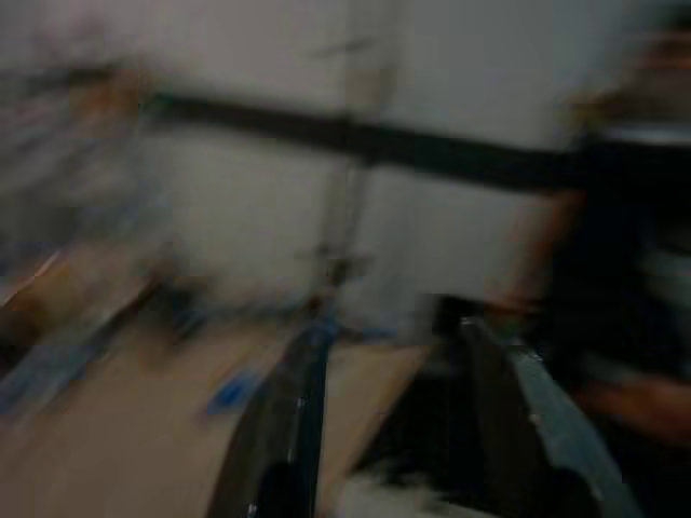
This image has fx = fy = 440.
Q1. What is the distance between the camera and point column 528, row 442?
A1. 7.1 centimeters.

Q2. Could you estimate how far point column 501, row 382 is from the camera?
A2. 8.2 centimeters.

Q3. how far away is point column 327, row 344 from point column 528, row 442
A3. 3.9 centimeters.

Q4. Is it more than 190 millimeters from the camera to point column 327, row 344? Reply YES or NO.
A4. NO.

